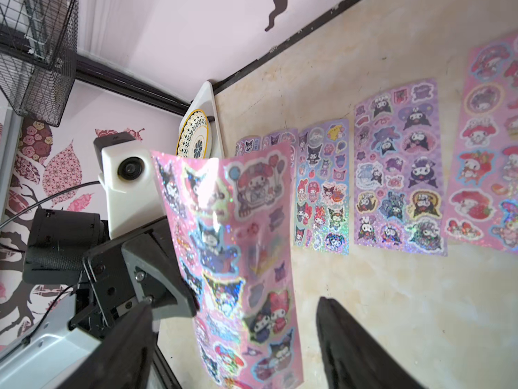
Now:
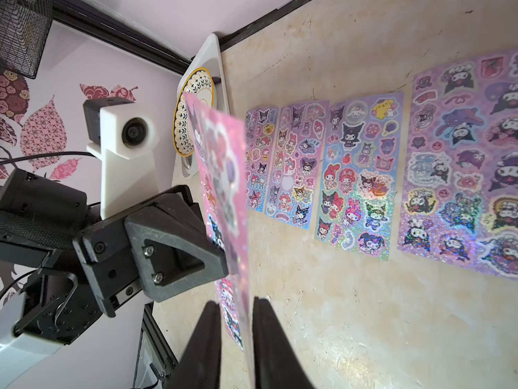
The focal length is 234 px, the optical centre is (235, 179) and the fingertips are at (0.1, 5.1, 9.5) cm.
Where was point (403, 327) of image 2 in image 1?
[364, 310]
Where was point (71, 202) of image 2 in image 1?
[87, 225]
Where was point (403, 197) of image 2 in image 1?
[354, 200]
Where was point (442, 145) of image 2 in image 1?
[376, 156]
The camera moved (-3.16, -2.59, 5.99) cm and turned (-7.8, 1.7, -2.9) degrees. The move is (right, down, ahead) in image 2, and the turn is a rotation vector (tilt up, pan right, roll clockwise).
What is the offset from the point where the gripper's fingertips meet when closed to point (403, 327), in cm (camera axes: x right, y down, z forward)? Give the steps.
In image 1: (364, 310)
Lens distortion: small
With the camera's turn undone = (364, 310) rotated by (7.8, -1.7, 2.9) degrees = (342, 275)
Disparity in x = 342 - 403 = -61 px
Pixels from centre = 342 - 235 = 107 px
Depth = (focal length · move right - pixels from centre · move ahead) / disparity = (234 · (-3.16) - 107 · 5.99) / (-61) = (-739.44 - 640.93) / (-61) = -1380.37 / (-61) = 22.6 cm
Right of the camera ≈ 16.2 cm
Down from the camera ≈ 13.4 cm
From the fingertips = (right, down, depth) - fingertips = (16.2, 13.4, 22.6) - (0.1, 5.1, 9.5) = (16.1, 8.3, 13.1) cm
Is that point where the fingertips would close? no
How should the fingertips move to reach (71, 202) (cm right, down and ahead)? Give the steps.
In image 1: (87, 225)
Lens distortion: small, but non-square pixels can throw off triangulation
Depth by eye ≈ 21.3 cm
Right of the camera = (x - centre x) · depth / focal length = (71 - 235) · 21.3 / 234 = -14.9 cm
Down from the camera = (y - centre y) · depth / focal length = (202 - 179) · 21.3 / 234 = 2.1 cm
From the fingertips = (right, down, depth) - fingertips = (-14.9, 2.1, 21.3) - (0.1, 5.1, 9.5) = (-15.0, -3.0, 11.8) cm
Is that point where the fingertips would close? no
